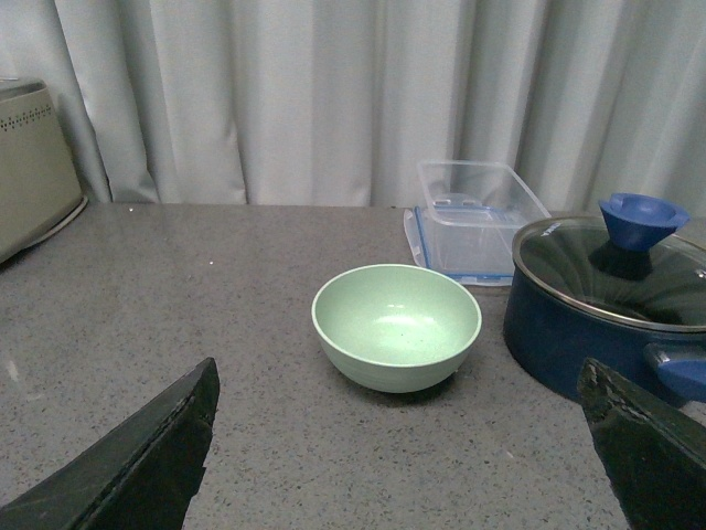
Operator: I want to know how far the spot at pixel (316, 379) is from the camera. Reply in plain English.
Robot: From where the picture was taken, the spot at pixel (316, 379) is about 0.372 meters away.
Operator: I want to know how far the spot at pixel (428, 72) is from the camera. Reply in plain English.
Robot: From where the picture was taken, the spot at pixel (428, 72) is about 0.601 meters away.
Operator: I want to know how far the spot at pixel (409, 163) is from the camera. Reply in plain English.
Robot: From where the picture was taken, the spot at pixel (409, 163) is about 0.674 meters away.
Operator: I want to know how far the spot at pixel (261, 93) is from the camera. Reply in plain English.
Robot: From where the picture was taken, the spot at pixel (261, 93) is about 0.616 meters away.
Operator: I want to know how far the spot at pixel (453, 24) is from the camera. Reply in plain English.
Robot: From where the picture was taken, the spot at pixel (453, 24) is about 0.567 meters away.
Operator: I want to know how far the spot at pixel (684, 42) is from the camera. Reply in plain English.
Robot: From where the picture was taken, the spot at pixel (684, 42) is about 0.570 meters away.
